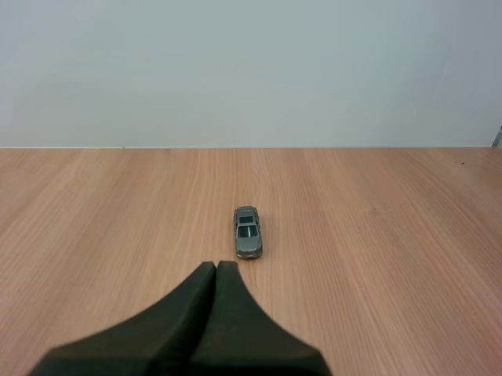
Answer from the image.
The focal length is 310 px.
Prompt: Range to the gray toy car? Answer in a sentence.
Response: The gray toy car lies at roughly 292 millimeters from the camera.

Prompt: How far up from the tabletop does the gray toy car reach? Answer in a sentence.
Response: As it sits, the gray toy car is 21 millimeters tall.

